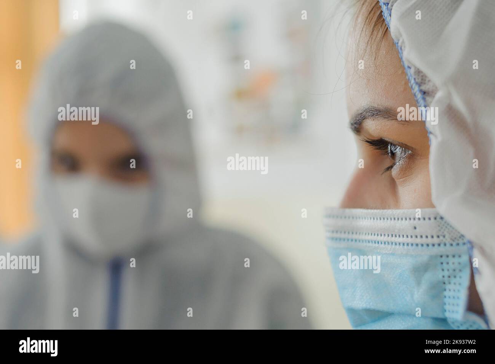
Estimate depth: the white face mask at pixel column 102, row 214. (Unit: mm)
770

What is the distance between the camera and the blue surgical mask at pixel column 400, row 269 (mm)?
401

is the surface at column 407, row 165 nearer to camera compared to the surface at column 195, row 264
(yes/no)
Yes.

